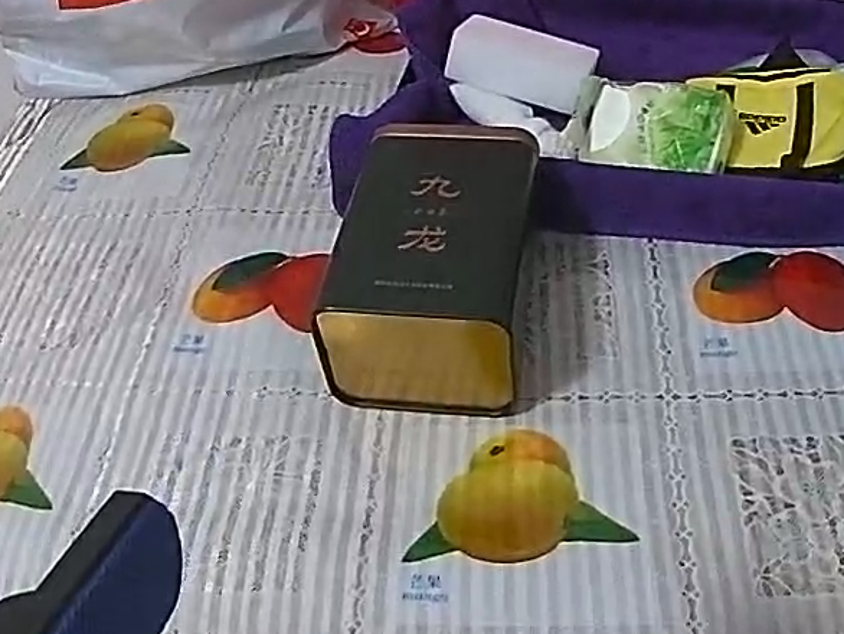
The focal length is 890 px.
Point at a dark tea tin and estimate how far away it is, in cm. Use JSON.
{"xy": [434, 267], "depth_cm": 34.7}
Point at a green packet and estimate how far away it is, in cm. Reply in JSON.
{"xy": [664, 130], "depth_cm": 45.1}
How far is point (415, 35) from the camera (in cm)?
51.6
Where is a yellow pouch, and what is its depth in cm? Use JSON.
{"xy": [784, 118], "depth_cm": 47.2}
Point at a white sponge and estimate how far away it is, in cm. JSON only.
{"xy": [520, 61], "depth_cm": 49.3}
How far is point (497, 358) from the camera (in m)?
0.344
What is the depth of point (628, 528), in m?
0.331
